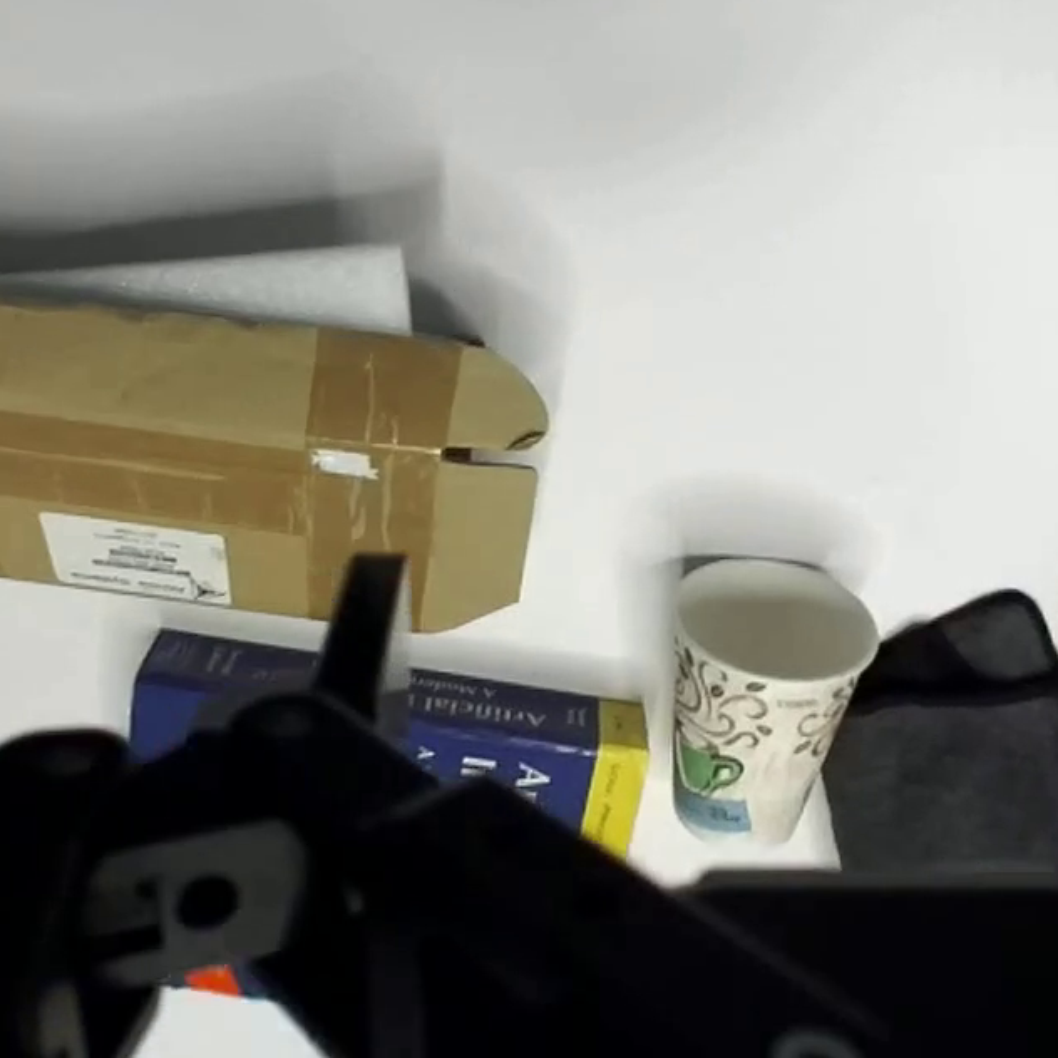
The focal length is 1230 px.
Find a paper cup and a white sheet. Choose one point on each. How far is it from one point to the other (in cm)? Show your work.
Paper cup: pixel (759, 724), depth ≈ 51.8 cm
White sheet: pixel (256, 292), depth ≈ 46.0 cm
Offset across the image ≈ 26.6 cm
Depth offset = 51.8 − 46.0 = 5.8 cm
Distance = √(offset across the image² + depth offset²) = √(26.6² + 5.8²) = 27.2 cm
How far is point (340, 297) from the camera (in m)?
0.459
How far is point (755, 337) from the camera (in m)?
0.538
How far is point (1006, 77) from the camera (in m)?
0.491
